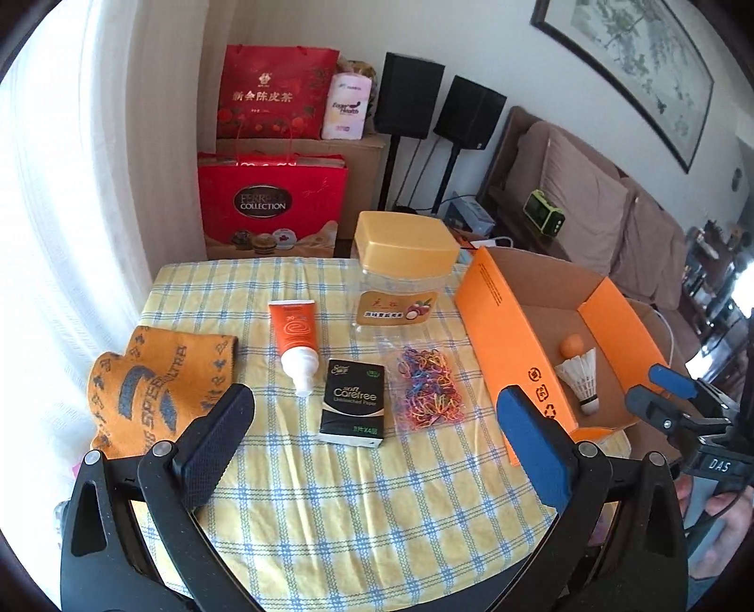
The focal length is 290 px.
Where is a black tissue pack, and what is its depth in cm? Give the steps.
Pixel: (354, 403)
Opposite edges: (322, 400), (384, 407)
Size in the image = √((384 - 322)² + (407 - 400)²) = 62 px
Real size ≈ 5.2 cm
Depth = focal length · real size / size in the image = 290 · 5.2 / 62 = 24.3 cm
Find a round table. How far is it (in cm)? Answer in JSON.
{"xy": [329, 499], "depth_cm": 19.1}
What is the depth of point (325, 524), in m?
0.175
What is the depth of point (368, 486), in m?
0.205
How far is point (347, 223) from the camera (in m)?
0.721
